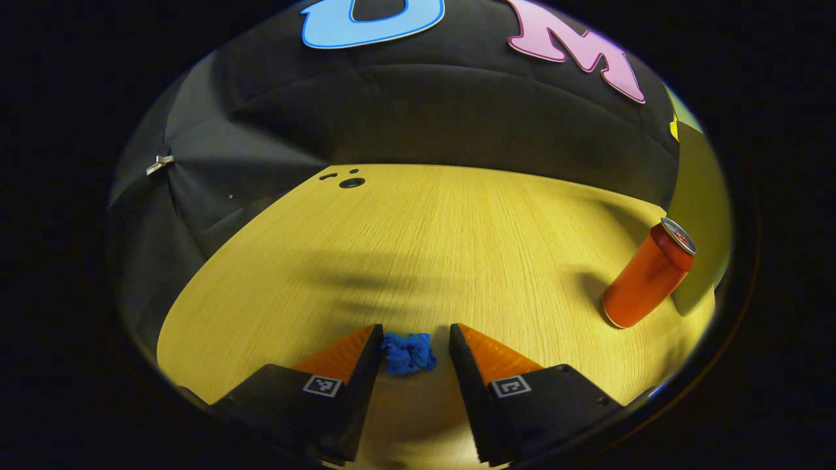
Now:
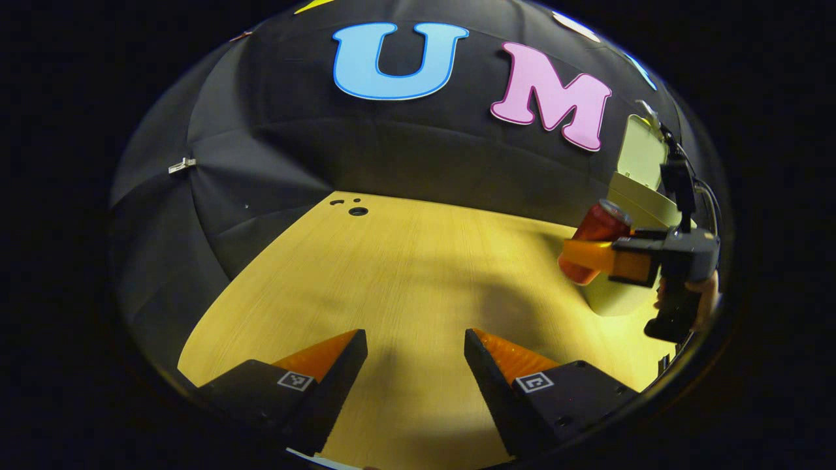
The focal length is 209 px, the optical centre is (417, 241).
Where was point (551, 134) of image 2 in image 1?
[591, 77]
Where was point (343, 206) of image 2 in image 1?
[334, 180]
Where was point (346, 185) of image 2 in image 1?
[342, 156]
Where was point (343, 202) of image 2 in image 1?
[336, 175]
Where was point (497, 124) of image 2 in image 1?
[523, 59]
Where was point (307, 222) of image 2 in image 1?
[286, 205]
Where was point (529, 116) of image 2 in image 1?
[559, 54]
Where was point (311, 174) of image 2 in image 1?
[299, 150]
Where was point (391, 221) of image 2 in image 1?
[394, 191]
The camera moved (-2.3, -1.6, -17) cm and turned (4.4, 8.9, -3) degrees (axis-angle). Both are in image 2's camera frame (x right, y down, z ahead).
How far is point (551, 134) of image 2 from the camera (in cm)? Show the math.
Match in image 1: (591, 77)
Lens distortion: too large to triangulate
Depth ≈ 39.3 cm
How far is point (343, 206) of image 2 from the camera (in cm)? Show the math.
Match in image 1: (334, 180)
Lens distortion: too large to triangulate
Depth ≈ 56.5 cm
